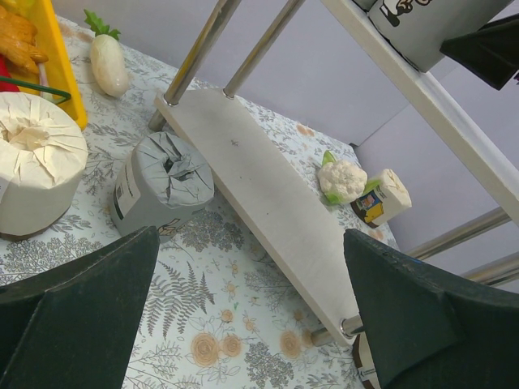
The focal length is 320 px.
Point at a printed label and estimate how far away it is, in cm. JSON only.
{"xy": [126, 194], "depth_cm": 38.5}
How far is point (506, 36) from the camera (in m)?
0.311
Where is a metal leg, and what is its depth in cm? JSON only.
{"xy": [172, 95], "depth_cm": 51.2}
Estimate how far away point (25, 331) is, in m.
0.065
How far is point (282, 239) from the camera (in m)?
0.506
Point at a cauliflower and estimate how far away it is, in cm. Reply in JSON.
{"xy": [343, 180], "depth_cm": 75.5}
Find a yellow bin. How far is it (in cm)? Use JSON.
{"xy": [49, 40], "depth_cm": 46.6}
